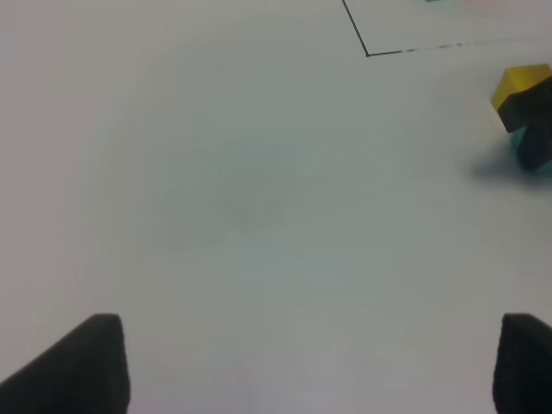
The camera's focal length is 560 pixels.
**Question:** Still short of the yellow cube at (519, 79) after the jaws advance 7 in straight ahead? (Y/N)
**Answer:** Y

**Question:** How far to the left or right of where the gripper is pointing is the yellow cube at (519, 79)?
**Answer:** right 180 mm

